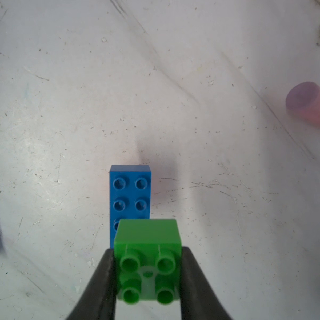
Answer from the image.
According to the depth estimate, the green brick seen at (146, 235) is 8.9 centimetres from the camera.
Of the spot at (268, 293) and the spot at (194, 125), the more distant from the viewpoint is the spot at (268, 293).
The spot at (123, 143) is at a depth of 18.4 centimetres.
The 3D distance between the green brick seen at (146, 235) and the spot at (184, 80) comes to 14.6 centimetres.
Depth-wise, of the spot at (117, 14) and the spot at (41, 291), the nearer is the spot at (117, 14).
